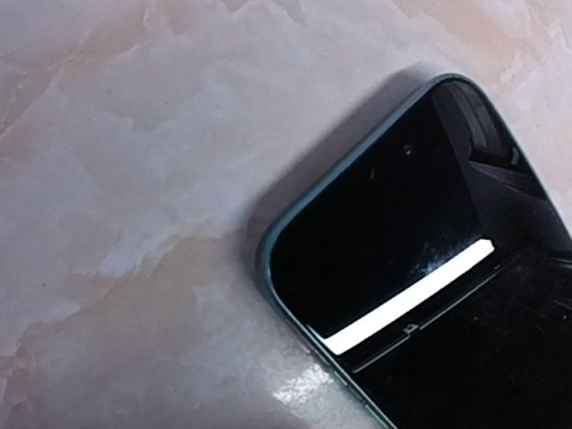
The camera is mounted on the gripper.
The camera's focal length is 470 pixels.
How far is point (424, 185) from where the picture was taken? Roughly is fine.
0.10m
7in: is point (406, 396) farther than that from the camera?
No
